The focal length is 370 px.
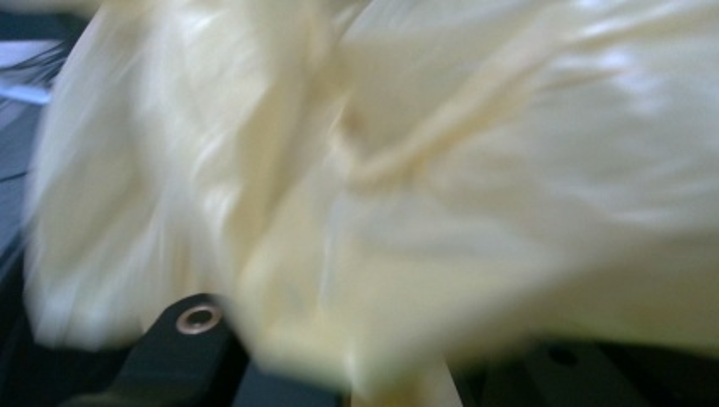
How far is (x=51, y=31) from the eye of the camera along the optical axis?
155.7 cm

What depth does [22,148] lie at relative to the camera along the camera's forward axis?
1.355 m

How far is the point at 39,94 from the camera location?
58.83 inches

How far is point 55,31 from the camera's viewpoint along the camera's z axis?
1.559 meters

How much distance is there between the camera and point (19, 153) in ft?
4.396

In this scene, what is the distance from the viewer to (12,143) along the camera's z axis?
4.487 ft

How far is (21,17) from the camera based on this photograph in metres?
1.481
